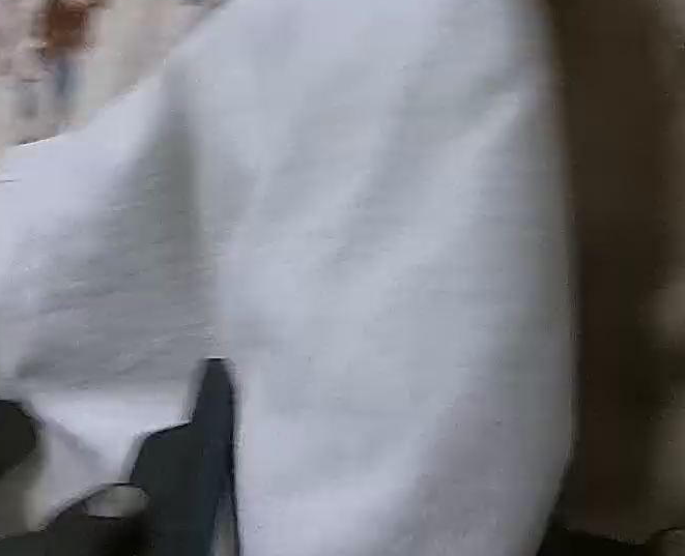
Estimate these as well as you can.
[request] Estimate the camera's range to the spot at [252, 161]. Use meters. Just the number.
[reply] 0.106
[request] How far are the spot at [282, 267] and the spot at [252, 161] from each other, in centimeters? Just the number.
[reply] 2.2
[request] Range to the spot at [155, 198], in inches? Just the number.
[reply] 4.9
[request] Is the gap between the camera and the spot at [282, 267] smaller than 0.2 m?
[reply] Yep.
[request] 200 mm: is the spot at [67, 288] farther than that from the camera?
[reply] Nope.
